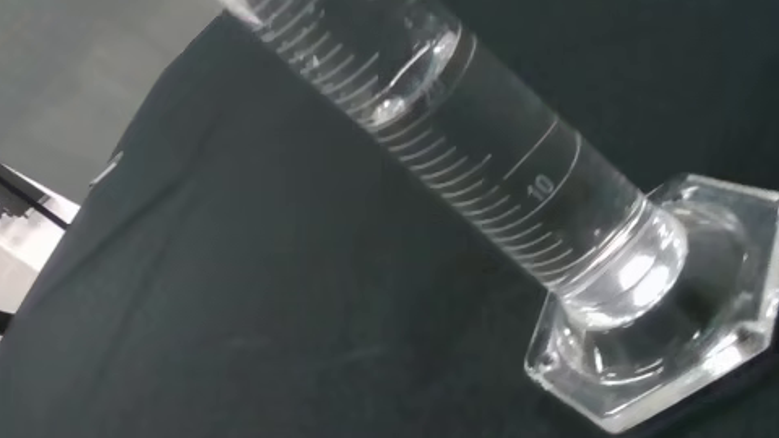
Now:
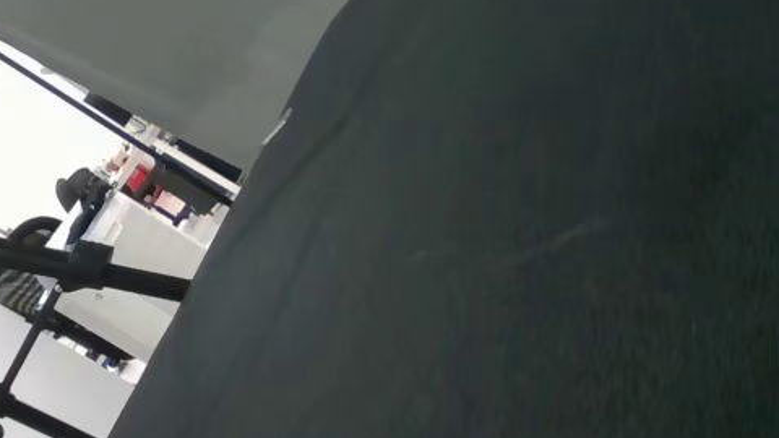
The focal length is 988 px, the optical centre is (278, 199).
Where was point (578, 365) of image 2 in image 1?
out of view
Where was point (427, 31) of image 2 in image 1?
[255, 116]
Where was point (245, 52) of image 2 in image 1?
[76, 71]
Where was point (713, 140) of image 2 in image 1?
[460, 300]
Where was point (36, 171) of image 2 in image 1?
out of view
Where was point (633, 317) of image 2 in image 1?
[393, 437]
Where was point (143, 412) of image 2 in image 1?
out of view
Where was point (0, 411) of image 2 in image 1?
out of view
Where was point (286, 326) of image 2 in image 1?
[112, 386]
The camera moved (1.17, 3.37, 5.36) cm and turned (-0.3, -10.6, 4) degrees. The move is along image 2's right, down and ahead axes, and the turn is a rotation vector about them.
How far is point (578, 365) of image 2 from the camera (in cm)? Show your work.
Match in image 1: out of view, so can't triangulate
Estimated depth ≈ 20.2 cm
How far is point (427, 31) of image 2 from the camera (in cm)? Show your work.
Match in image 1: (255, 116)
Lens distortion: small
Without the rotation = (255, 116) rotated by (0.3, 10.6, -4) degrees = (433, 105)
Parallax in y = 105 - 31 = 74 px
Pixels from centre = 105 - 199 = -94 px
Depth = (focal length × move down - pixels from centre × move ahead) / parallax = (988 × 3.37 - (-94) × 5.36) / 74 = (3329.56 - (-503.84)) / 74 = 3833.4 / 74 = 51.8 cm
